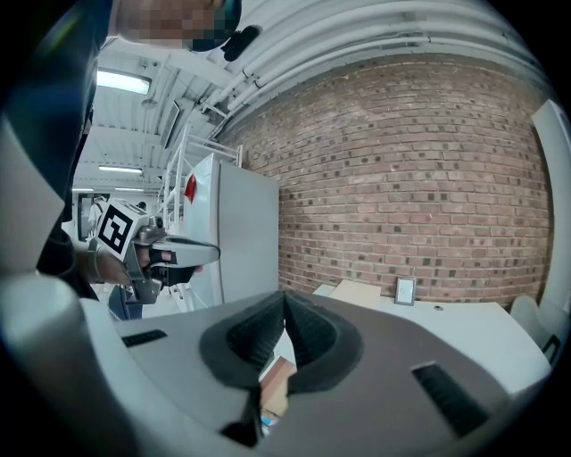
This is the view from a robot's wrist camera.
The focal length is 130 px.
I want to know how far point (376, 303) is from the camera. (in centimeters) Reply in plain English. I'd say 50.9 centimeters.
Please report the distance between the lens and point (317, 252). (in centimeters) Reply in plain English. I'd estimate 92.3 centimeters.
Report the depth value at point (200, 156). (in centimeters) Reply in plain English. Depth: 115.4 centimeters.
Which of the two, point (392, 246) or point (186, 200), is further from the camera? Reply in plain English. I'd go with point (186, 200).
hey which is further back, point (226, 126) or point (225, 267)
Reply in plain English. Point (226, 126) lies farther out.
Report the point-to-point distance between point (392, 246) and point (317, 252). (in centimeters) Reply in plain English. It's about 47.7 centimeters.
